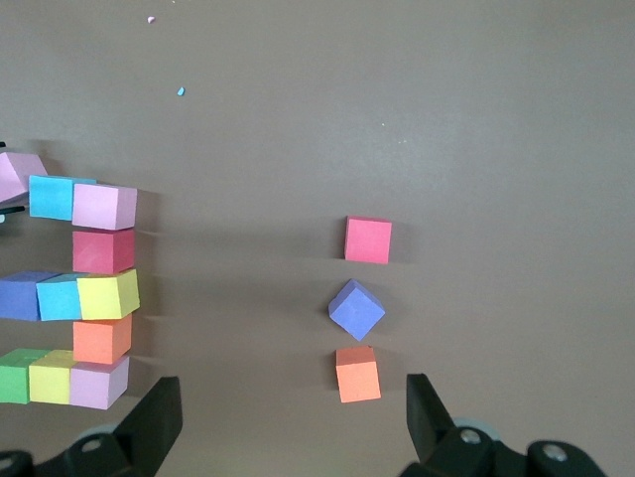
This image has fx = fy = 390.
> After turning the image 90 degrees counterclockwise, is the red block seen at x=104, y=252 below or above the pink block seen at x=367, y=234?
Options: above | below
below
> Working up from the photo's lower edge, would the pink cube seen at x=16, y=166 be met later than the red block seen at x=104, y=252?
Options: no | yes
yes
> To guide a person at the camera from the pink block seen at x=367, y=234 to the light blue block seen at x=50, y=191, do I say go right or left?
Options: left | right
left
